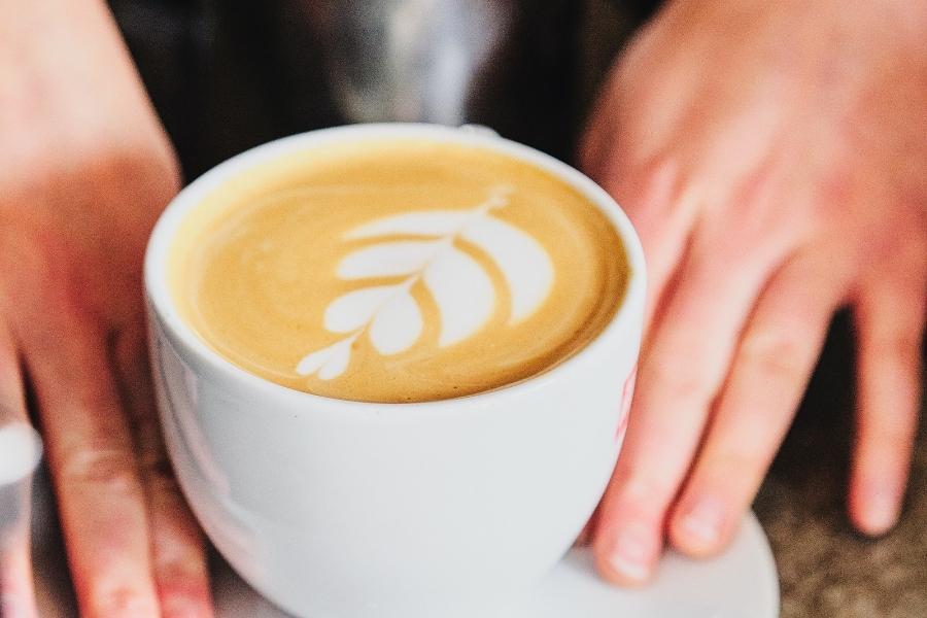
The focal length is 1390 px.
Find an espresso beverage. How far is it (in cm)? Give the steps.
Location: (398, 271)
Edges: (169, 274), (626, 271)
Span in the image = sqrt((626 - 169)**2 + (274 - 271)**2) = 457 px
True span ~ 8.8 cm
Depth = focal length * true span / span in the image = 1390 * 8.8 / 457 = 26.8 cm
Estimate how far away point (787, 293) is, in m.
0.33
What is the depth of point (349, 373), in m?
0.24
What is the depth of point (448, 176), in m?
0.29
